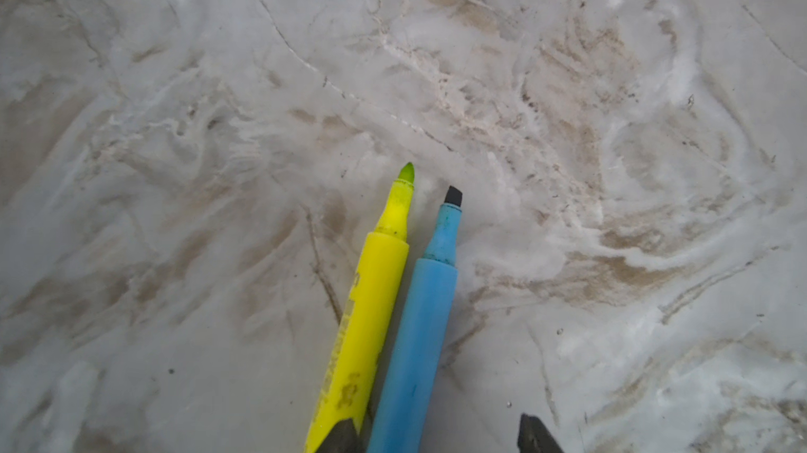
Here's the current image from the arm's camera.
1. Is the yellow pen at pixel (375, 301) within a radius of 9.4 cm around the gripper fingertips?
Yes.
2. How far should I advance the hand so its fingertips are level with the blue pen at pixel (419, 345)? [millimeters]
26 mm.
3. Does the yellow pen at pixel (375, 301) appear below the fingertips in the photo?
No.
